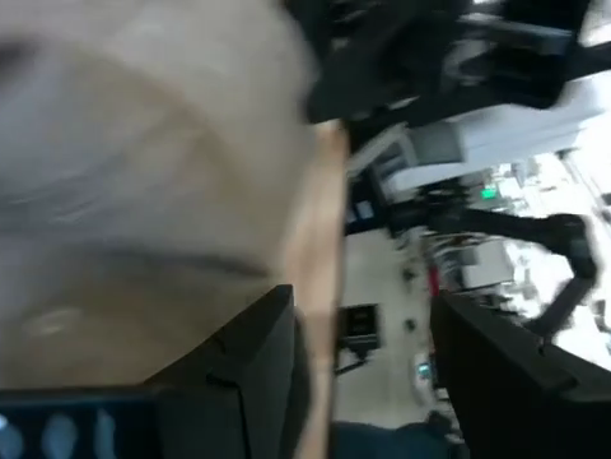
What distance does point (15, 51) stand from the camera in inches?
4.23

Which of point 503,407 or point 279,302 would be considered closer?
point 503,407

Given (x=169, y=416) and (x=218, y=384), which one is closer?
(x=169, y=416)

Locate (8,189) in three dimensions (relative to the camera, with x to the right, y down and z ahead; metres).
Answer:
(-0.073, -0.010, 0.105)

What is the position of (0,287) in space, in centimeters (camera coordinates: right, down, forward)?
(-7.2, 1.4, 10.1)

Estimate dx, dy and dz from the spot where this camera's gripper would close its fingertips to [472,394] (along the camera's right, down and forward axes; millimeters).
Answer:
(17, 13, -28)

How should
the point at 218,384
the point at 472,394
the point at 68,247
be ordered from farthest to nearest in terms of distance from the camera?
the point at 68,247 → the point at 472,394 → the point at 218,384

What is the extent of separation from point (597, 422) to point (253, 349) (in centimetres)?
5.0

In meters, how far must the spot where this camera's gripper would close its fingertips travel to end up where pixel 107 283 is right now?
0.076

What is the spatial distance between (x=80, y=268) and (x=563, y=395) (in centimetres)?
11.7

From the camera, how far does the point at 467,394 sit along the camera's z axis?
0.083 metres

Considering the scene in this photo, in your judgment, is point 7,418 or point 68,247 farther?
point 68,247

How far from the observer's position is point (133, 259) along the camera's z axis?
13.1cm

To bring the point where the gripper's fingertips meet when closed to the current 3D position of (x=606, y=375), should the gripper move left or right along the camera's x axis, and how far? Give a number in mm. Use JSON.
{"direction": "right", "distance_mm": 31}

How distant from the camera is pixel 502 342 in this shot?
0.073 m

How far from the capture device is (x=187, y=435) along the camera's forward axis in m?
0.043

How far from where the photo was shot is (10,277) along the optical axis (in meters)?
0.103

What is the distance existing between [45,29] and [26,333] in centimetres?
7.9

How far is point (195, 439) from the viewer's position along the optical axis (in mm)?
45

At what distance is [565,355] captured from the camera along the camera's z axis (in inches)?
2.68

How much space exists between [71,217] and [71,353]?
0.037 meters

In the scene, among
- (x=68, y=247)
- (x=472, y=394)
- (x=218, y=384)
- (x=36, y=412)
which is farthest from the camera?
(x=68, y=247)

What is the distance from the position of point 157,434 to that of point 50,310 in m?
0.089

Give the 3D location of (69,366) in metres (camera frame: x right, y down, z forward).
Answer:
(-0.061, 0.036, 0.110)

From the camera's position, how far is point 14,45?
0.352 ft
